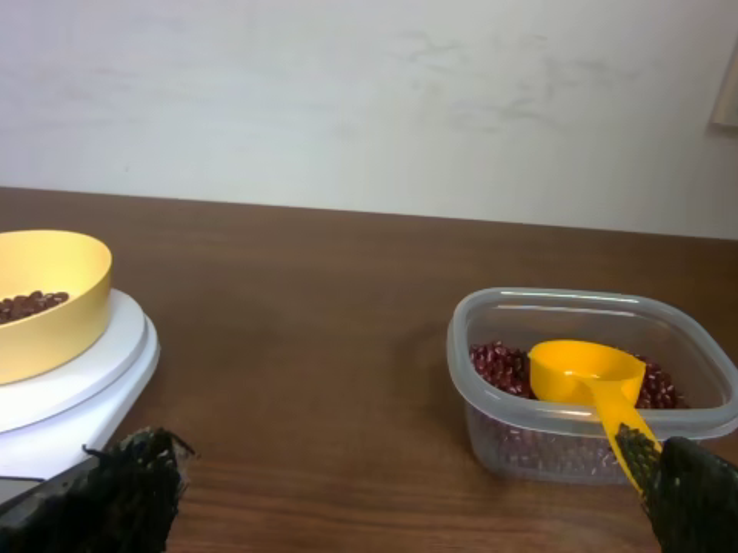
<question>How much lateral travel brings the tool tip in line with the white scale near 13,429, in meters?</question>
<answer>left 0.220 m</answer>
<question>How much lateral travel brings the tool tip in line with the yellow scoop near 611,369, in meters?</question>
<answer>right 0.117 m</answer>
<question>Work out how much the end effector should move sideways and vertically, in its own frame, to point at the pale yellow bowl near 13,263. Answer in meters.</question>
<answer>left 0.278 m, then down 0.060 m</answer>
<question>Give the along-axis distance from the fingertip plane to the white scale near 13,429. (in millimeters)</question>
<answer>134 mm</answer>
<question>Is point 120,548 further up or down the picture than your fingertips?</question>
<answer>down</answer>
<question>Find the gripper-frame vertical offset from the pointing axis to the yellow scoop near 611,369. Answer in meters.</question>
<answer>down 0.110 m</answer>
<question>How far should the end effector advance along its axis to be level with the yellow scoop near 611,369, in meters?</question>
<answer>0.186 m</answer>
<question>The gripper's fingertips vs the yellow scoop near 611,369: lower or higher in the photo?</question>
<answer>lower</answer>
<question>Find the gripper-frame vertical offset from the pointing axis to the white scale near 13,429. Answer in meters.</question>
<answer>down 0.115 m</answer>
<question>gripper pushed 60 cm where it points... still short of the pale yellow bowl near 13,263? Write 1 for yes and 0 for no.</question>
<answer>0</answer>
